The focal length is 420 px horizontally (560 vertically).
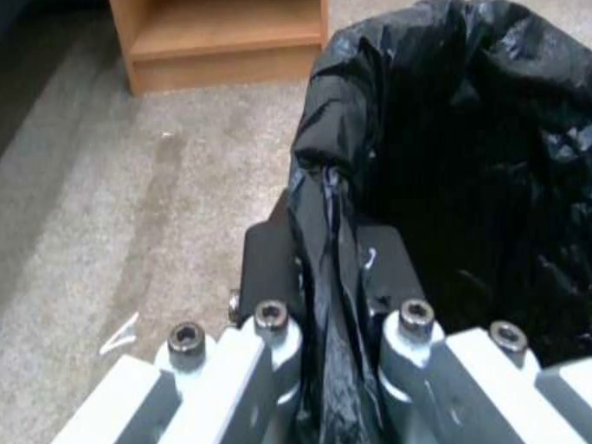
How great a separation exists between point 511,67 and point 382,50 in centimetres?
5.8

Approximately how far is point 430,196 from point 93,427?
0.157 m

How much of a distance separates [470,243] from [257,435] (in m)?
0.155

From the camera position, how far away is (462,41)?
0.167 metres

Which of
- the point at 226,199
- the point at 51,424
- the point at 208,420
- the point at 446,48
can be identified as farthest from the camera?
the point at 226,199

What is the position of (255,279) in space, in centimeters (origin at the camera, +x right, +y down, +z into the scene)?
(-1.0, 1.1, 10.6)

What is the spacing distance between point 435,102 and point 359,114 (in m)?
0.049

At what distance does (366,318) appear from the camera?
10.1 centimetres

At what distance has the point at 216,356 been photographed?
0.084m

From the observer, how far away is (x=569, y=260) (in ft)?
0.665

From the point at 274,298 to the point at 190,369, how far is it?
23 mm

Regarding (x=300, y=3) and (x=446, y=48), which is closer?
(x=446, y=48)

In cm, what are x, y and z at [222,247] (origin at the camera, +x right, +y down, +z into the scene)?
(-10.7, 2.8, 60.2)

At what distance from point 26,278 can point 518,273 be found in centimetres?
62.2

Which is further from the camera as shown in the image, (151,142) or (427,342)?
(151,142)

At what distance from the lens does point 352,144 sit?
0.130 meters

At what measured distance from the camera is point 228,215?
0.640 meters

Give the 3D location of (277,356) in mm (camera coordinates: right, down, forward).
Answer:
(-4, 22, 92)

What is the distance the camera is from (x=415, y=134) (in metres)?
0.174

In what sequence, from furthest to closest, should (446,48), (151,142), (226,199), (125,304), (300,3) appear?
(300,3) > (151,142) > (226,199) > (125,304) > (446,48)

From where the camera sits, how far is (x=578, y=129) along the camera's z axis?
0.185 metres

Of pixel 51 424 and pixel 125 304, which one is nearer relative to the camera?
pixel 51 424

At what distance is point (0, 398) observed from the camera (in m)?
0.479
